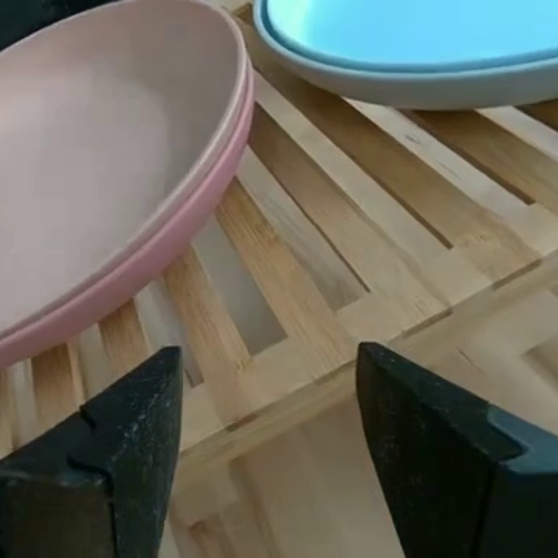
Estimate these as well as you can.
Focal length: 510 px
Operator: Assuming x increases rightward, does the pink plate at column 30, row 203 have a smaller x-coordinate than the image's centre pixel?
A. yes
B. no
Robot: A.
Operator: Is the pink plate at column 30, row 203 most distant from the left or right edge of the photo?
A. left
B. right
Robot: B.
